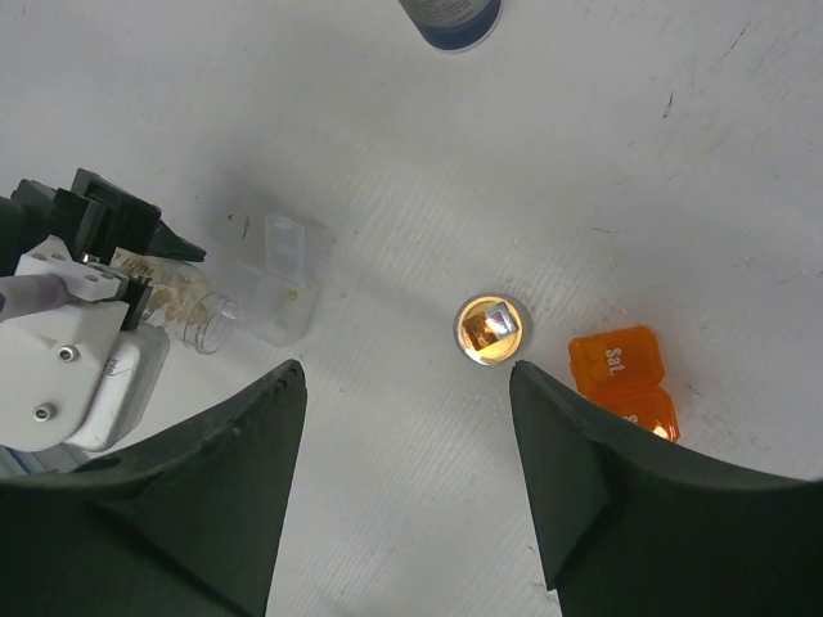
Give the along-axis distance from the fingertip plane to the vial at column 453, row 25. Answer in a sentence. The remaining forward travel before the fingers are even with the vial at column 453, row 25 is 0.200 m.
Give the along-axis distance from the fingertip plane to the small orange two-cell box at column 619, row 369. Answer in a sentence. The remaining forward travel before the fingers are even with the small orange two-cell box at column 619, row 369 is 0.048 m.
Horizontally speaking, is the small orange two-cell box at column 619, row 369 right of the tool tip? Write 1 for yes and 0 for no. 1
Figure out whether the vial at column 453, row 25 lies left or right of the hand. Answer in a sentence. To reach the vial at column 453, row 25, the hand has to go right.
